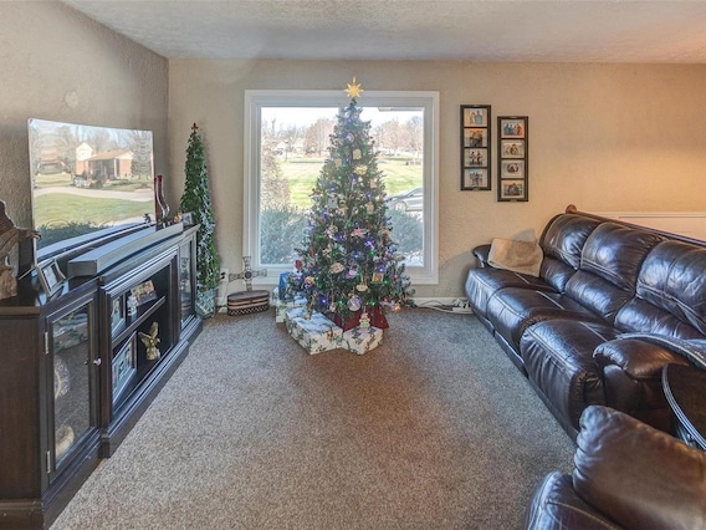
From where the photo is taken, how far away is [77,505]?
6.10ft

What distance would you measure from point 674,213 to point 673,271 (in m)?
2.67

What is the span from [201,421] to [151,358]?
0.65m

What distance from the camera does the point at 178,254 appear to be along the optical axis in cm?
334

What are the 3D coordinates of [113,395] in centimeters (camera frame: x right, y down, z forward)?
(-124, 67, 233)

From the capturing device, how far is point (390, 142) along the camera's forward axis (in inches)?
187

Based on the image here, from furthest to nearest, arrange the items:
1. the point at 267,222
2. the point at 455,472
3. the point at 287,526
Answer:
the point at 267,222 → the point at 455,472 → the point at 287,526

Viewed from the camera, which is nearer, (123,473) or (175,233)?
(123,473)

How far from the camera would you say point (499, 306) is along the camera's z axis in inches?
137

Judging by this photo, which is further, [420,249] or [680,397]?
[420,249]

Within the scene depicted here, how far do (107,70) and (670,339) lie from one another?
3.82 m

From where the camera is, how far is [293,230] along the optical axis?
15.7 feet

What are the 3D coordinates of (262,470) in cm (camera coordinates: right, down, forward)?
(-42, 96, 212)

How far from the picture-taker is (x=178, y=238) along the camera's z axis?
10.9ft

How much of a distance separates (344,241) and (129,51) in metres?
2.35

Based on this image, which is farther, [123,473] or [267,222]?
[267,222]

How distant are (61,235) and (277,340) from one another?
193 centimetres

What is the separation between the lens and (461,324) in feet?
14.1

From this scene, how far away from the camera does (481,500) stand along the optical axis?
1.95 metres

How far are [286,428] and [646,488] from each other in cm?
188

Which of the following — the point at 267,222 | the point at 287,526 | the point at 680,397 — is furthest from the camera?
the point at 267,222

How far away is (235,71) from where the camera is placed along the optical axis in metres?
4.48

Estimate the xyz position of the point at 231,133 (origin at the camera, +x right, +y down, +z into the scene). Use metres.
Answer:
(-1.22, -1.32, 4.56)
